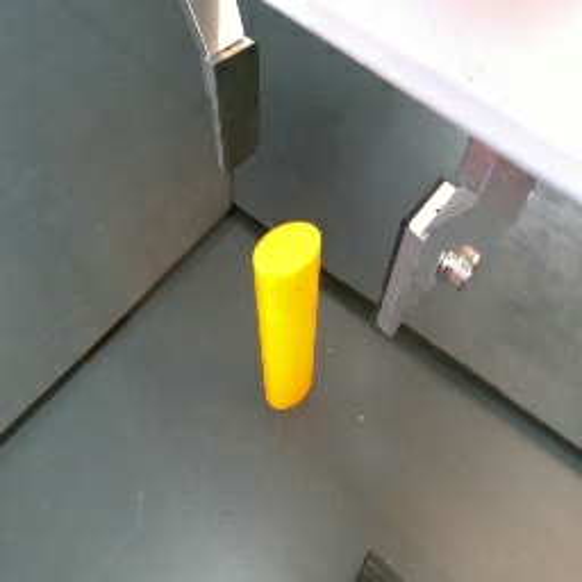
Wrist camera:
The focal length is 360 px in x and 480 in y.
Prompt: Let's figure out how wide the peg is.
Response: 0.032 m

Prompt: How far is the peg from me, looking through this camera?
Response: 0.176 m

Prompt: Check the length of the peg.
Response: 0.100 m

